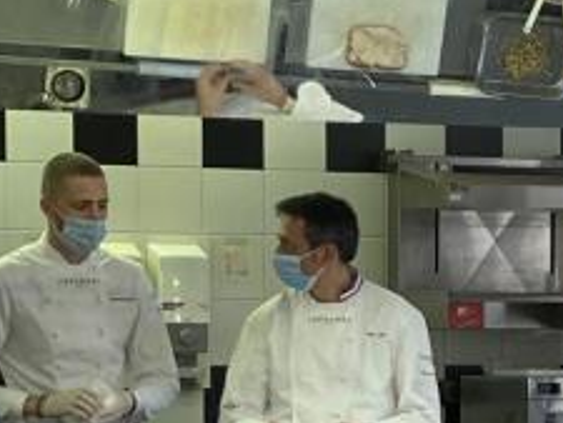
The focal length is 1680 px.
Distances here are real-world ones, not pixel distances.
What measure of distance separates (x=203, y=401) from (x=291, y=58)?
7.95ft

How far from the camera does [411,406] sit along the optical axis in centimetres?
493

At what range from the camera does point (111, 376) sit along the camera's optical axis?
5278mm

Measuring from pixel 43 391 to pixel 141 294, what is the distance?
431 mm

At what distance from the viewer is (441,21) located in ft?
13.0

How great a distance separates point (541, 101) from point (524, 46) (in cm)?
17

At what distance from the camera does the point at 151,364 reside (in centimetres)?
533

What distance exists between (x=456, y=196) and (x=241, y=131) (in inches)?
36.0

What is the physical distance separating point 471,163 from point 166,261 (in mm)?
1097

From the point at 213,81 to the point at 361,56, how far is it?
35 cm

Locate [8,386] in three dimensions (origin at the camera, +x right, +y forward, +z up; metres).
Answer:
(-0.82, 5.24, -0.53)

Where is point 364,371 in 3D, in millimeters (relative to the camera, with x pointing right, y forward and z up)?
(244, 4983, -475)

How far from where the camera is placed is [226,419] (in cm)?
503

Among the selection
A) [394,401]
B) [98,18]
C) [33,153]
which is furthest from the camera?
[33,153]

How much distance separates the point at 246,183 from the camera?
6.17 m

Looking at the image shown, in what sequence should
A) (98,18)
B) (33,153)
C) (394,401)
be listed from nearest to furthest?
(98,18)
(394,401)
(33,153)

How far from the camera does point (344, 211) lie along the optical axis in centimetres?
496

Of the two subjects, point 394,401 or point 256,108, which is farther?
point 394,401

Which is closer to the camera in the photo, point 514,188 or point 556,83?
point 556,83

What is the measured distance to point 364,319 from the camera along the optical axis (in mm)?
5017

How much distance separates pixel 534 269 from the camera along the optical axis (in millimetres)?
6180

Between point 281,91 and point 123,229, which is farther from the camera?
point 123,229

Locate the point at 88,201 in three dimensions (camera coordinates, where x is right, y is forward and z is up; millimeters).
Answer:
(-573, 5143, 29)
